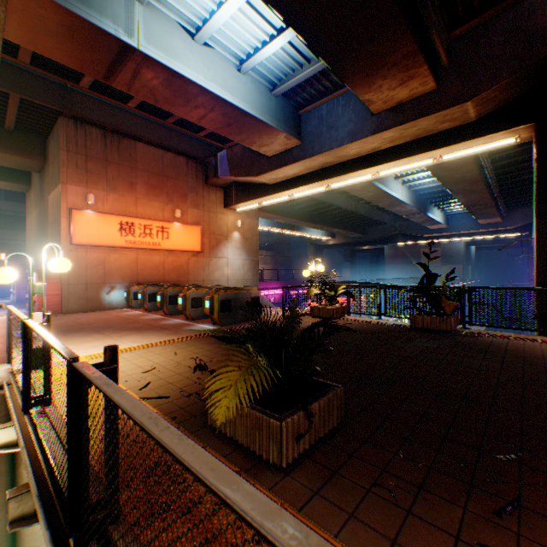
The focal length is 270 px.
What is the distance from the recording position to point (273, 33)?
848 cm

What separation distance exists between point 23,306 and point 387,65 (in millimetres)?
20538

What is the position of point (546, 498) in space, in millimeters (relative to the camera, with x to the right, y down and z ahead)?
(2020, 1666, 2023)

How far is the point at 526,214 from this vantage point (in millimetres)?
30844

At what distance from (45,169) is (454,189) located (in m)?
25.9

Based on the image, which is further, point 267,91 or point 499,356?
point 267,91

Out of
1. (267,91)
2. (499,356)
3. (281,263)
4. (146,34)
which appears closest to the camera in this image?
(499,356)

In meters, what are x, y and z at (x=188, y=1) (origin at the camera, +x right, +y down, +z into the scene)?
(-2.32, -7.43, 7.46)

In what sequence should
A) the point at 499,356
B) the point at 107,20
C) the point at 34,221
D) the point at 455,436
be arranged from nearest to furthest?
the point at 455,436, the point at 499,356, the point at 107,20, the point at 34,221

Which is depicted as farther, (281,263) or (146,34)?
(281,263)

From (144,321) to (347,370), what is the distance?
25.9ft

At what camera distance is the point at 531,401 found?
354 cm

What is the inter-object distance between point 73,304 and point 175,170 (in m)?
9.00

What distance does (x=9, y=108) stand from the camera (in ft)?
39.3

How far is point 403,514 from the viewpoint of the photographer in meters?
1.91

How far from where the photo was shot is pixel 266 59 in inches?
380

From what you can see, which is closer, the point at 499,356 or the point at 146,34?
the point at 499,356

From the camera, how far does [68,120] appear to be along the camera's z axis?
12.4 metres

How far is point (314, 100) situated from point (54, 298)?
14279 millimetres

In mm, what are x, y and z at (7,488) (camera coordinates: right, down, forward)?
(-4635, 3742, 4762)

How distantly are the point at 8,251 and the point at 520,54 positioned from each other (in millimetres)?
41162

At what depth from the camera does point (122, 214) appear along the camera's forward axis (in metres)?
14.0

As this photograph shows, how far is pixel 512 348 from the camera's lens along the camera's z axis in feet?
19.7
